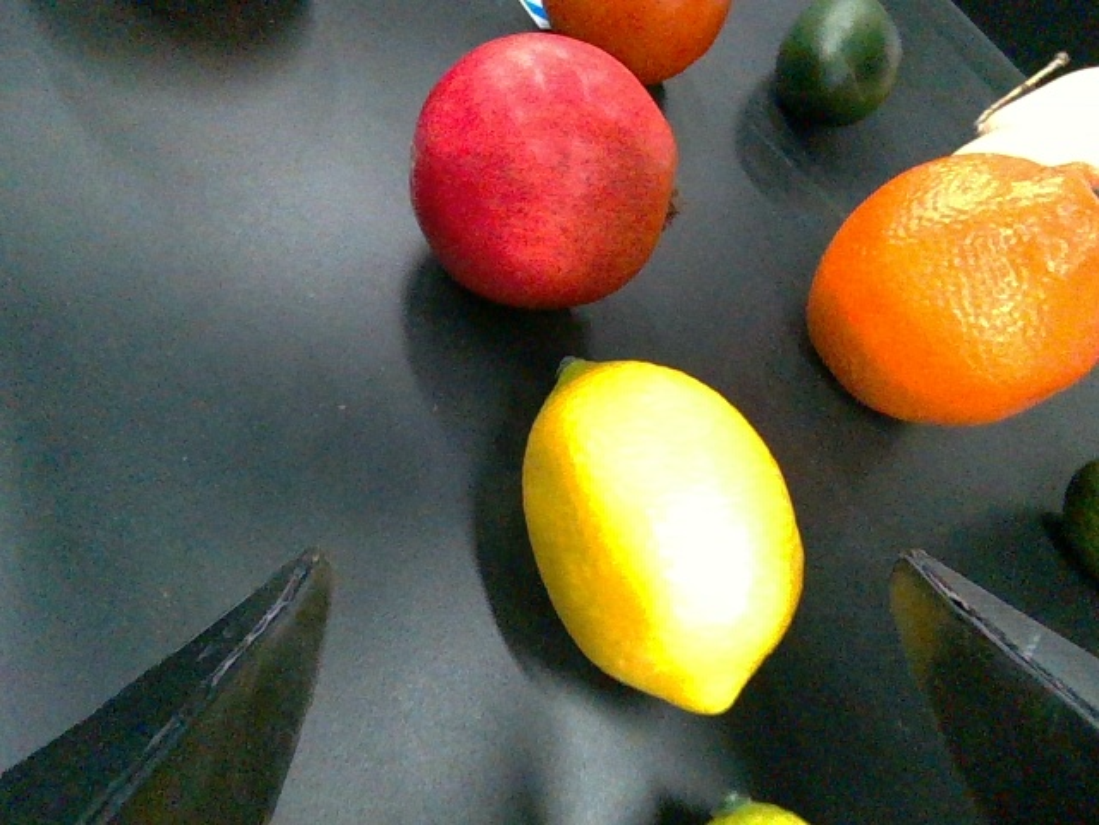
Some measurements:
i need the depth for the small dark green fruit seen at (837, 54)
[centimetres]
31.4

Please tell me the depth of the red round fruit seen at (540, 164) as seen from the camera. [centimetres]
16.6

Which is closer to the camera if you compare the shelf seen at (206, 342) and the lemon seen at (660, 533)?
lemon

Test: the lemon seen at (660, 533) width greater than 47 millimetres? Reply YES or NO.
YES.

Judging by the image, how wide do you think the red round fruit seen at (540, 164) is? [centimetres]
7.1

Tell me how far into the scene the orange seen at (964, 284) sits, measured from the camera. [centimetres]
20.6

